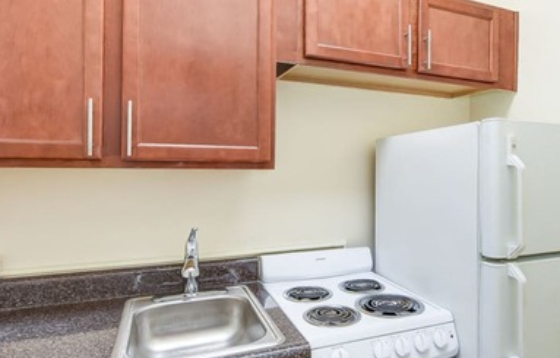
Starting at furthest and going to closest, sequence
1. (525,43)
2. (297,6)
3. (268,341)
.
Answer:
(525,43) > (297,6) > (268,341)

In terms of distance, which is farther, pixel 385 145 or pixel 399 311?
pixel 385 145

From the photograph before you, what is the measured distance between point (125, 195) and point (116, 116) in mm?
481

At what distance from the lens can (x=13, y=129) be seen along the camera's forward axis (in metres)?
1.24

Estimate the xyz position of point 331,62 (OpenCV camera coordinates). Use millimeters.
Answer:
(216, -477, 1563)

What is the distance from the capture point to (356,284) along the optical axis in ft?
5.92

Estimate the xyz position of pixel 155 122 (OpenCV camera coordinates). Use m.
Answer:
(-0.40, -0.19, 1.35)

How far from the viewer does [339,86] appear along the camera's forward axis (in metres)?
1.99

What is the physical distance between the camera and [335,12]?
155 cm

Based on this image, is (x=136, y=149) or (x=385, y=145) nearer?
(x=136, y=149)

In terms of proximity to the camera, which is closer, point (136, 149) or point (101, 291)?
point (136, 149)

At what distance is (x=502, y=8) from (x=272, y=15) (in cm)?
127

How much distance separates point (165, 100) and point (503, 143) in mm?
1126

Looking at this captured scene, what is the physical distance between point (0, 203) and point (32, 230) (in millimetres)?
142

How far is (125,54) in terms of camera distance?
131 cm

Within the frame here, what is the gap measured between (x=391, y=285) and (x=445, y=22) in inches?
48.9

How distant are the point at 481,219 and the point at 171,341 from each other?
124 centimetres

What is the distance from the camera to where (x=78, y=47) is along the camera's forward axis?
1.28m

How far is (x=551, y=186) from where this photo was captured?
4.17ft

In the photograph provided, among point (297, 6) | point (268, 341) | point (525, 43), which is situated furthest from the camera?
point (525, 43)

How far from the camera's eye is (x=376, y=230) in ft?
6.48

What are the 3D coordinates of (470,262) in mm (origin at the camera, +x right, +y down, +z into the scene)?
(667, 289, 1313)

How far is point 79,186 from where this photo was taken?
166cm
